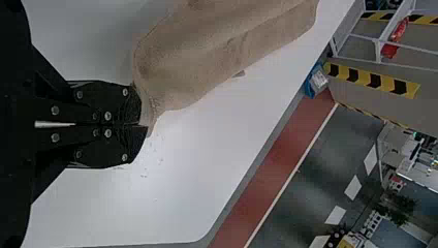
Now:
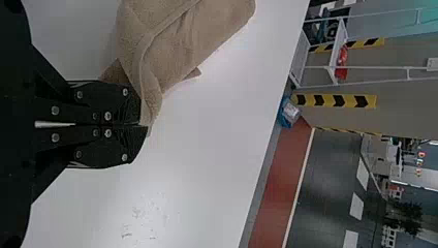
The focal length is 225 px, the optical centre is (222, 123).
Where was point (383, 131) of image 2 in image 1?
[411, 124]
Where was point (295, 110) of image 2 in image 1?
[324, 80]
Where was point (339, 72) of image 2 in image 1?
[387, 49]
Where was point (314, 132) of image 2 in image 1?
[336, 108]
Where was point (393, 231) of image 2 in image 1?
[379, 217]
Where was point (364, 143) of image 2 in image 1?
[384, 130]
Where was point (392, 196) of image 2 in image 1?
[391, 187]
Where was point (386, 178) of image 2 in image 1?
[393, 169]
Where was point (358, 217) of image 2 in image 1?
[352, 197]
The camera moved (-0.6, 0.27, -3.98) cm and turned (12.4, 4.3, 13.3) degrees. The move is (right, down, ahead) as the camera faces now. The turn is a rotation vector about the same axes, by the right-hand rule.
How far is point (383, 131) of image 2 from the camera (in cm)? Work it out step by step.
In image 1: (411, 124)
Lens distortion: small
Corrected for the turn = (411, 124) rotated by (-12.4, -4.3, -13.3) degrees = (386, 132)
Shift in x = 386 - 383 = 3 px, too small to triangulate
Estimated depth ≈ 240.1 cm
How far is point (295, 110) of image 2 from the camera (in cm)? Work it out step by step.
In image 1: (324, 80)
Lens distortion: small
Corrected for the turn = (324, 80) rotated by (-12.4, -4.3, -13.3) degrees = (296, 110)
Shift in x = 296 - 295 = 1 px, too small to triangulate
Estimated depth ≈ 229.1 cm
